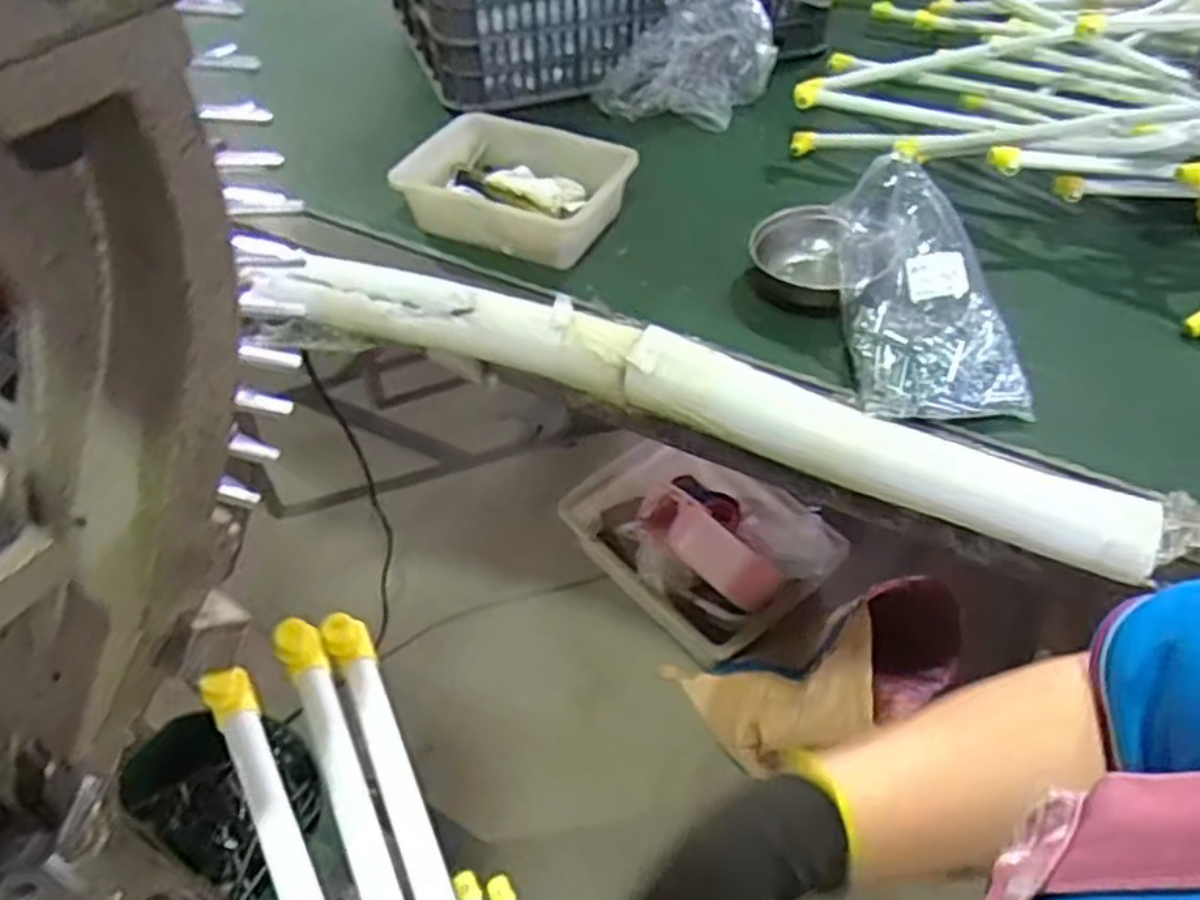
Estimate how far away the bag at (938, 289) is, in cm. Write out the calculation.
Edges: (891, 152), (950, 420)
Actual span ~ 26.7 cm
Span in the image = sqrt((950 - 891)**2 + (420 - 152)**2) = 274 px
Focal length ~ 880 px
Distance from the camera = focal length * actual span / span in the image = 880 * 26.7 / 274 = 85.8 cm
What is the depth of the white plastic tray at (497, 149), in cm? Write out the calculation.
Edges: (399, 162), (618, 216)
Actual span ~ 25.8 cm
Span in the image = sqrt((618 - 399)**2 + (216 - 162)**2) = 226 px
Distance from the camera = focal length * actual span / span in the image = 880 * 25.8 / 226 = 100.5 cm
